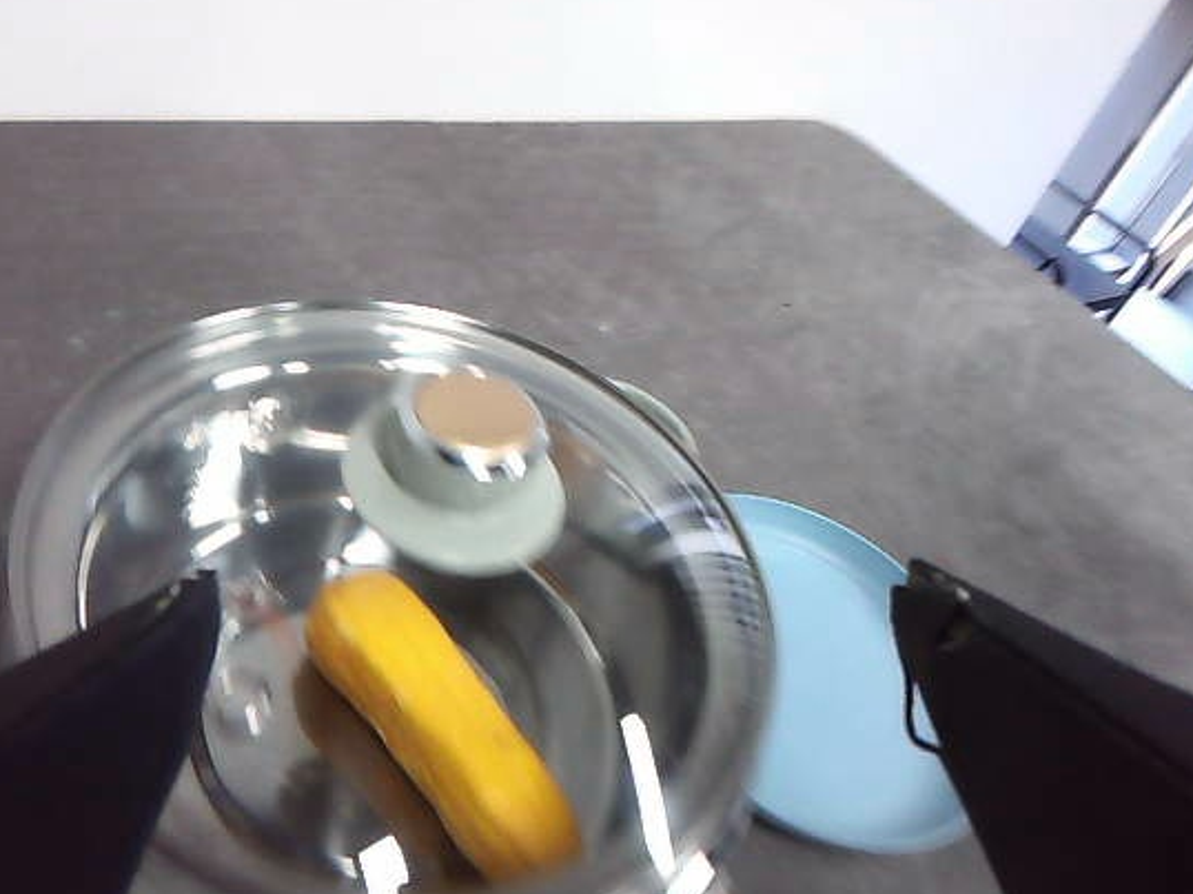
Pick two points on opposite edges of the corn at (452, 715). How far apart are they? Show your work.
True size ≈ 4.1 cm
Edges: (395, 760), (490, 686)
Size in the image = sqrt((490 - 395)^2 + (760 - 686)^2) = 120 px
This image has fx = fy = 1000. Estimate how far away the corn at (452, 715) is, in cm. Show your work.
Distance from the camera = focal length * true size / size in the image = 1000 * 4.1 / 120 = 34.2 cm
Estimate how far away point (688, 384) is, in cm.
68.2
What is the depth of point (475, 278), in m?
0.70
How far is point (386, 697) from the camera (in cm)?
35.8
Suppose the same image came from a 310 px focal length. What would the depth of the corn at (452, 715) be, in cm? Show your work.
Distance from the camera = focal length * true size / size in the image = 310 * 4.1 / 120 = 10.6 cm
